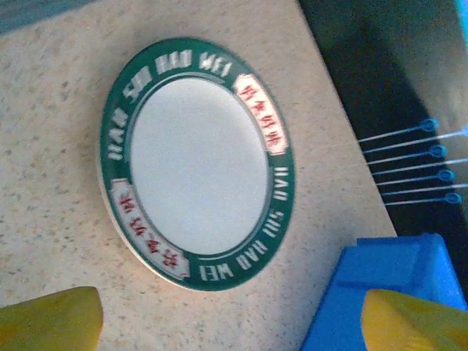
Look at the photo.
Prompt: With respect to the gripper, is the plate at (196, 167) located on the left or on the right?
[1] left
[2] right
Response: 1

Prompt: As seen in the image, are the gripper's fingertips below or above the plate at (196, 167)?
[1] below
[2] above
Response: 1

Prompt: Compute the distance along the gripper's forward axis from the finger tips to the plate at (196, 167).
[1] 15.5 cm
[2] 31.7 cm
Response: 1

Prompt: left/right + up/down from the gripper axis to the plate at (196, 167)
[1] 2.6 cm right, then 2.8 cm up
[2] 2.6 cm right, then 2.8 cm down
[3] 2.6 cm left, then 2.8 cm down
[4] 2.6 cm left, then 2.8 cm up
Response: 3

